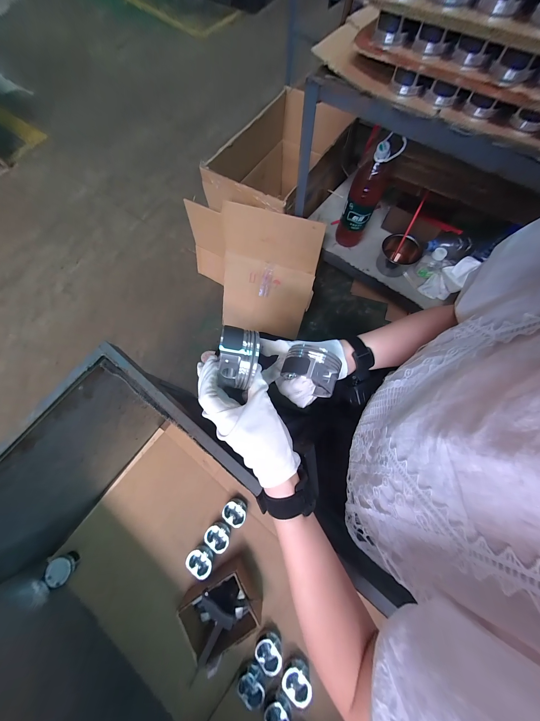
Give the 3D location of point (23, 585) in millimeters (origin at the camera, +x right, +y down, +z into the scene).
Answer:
(-709, 648, 670)

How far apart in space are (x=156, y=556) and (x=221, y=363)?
89.1cm

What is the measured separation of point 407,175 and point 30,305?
70.17 inches

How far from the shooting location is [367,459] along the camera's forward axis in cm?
31.4

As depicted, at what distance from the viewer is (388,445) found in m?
0.26

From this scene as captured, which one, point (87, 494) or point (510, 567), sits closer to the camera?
point (510, 567)

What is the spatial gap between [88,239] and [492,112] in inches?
66.09

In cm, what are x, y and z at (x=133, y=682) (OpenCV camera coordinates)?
(-43.8, 102.9, 74.7)

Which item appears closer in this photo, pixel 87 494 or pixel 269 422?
pixel 269 422

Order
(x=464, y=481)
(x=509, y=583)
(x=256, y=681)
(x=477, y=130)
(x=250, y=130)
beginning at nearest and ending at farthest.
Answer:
1. (x=509, y=583)
2. (x=464, y=481)
3. (x=477, y=130)
4. (x=256, y=681)
5. (x=250, y=130)

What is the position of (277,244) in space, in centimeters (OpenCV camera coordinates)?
(3.1, -45.4, 91.5)

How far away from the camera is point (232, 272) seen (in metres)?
1.03

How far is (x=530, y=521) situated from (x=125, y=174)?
7.326 feet

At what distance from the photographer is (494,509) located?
16.1cm

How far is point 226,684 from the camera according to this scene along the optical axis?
0.66 metres

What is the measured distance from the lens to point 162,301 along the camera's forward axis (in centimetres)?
116.7

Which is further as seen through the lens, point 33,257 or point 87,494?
point 33,257

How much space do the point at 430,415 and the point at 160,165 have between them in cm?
210.2

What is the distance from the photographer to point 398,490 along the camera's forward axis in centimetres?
23.3

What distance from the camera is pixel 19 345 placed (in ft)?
3.89

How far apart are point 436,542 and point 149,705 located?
1.20m

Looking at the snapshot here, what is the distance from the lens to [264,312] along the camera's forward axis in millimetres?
1116

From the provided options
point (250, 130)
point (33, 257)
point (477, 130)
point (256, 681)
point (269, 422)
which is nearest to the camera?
point (269, 422)
